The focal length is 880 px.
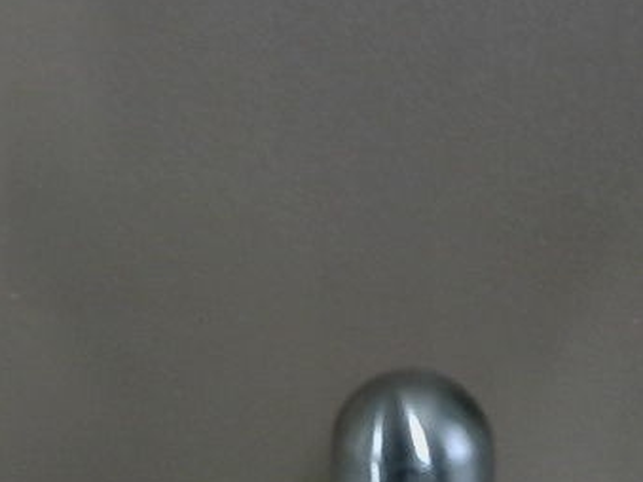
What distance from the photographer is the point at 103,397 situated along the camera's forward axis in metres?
0.20

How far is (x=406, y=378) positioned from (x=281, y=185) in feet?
0.23

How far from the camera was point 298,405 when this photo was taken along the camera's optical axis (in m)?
0.20

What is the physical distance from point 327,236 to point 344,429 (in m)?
0.07

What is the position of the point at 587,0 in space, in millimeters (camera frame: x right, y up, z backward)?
(57, 51, -185)

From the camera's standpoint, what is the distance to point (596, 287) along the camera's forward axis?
189mm

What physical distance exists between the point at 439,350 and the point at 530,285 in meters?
0.02

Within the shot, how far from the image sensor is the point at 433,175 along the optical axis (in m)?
0.19

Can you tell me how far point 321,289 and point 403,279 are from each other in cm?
1.8

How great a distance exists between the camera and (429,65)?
7.41 inches

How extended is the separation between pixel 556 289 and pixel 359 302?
0.04 metres

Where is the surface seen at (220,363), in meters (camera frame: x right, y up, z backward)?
(-0.022, -0.027, -0.195)

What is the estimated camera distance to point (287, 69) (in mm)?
190

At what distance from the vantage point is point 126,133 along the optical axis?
19.4cm

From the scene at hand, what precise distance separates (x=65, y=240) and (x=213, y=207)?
0.112 feet

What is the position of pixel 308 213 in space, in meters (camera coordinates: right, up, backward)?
(-0.003, 0.006, -0.192)

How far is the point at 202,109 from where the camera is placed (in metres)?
0.19

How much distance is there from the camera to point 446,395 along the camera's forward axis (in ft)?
0.43
